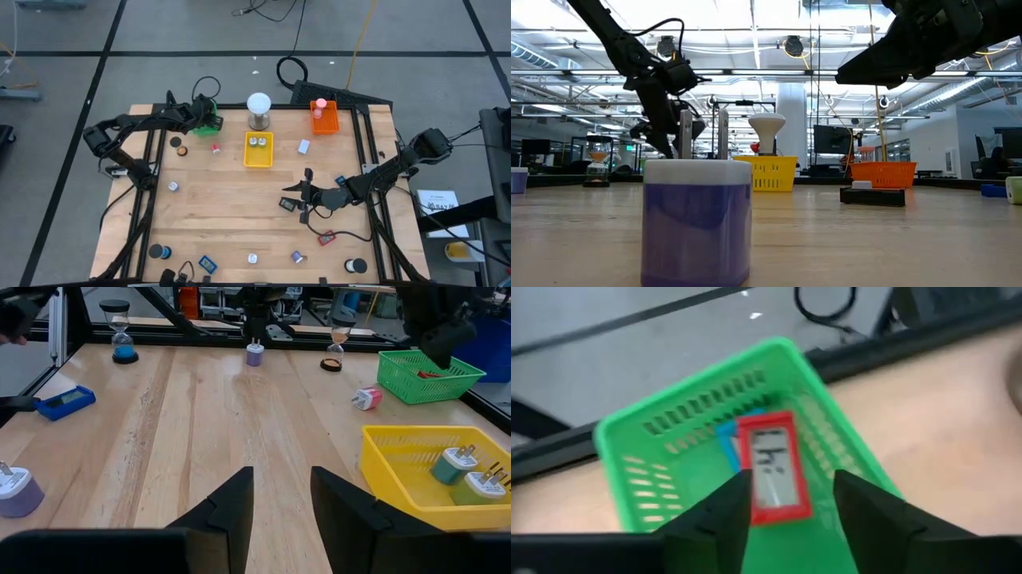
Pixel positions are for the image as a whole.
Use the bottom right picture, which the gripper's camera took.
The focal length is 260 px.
Relative to the end effector, the green tray at (638, 430) falls on the left.
Distance from the claw tips to the red calculator at (775, 465) is estimated at 38 mm.
Measured from the camera, the green tray at (638, 430) is 146 mm away.
